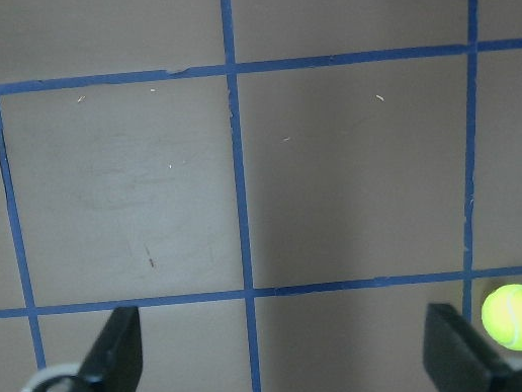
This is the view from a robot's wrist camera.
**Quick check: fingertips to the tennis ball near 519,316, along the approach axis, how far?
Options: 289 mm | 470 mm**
289 mm

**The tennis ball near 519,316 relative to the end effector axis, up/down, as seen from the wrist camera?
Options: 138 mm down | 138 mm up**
138 mm down

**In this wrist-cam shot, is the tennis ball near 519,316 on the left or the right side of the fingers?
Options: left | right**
right

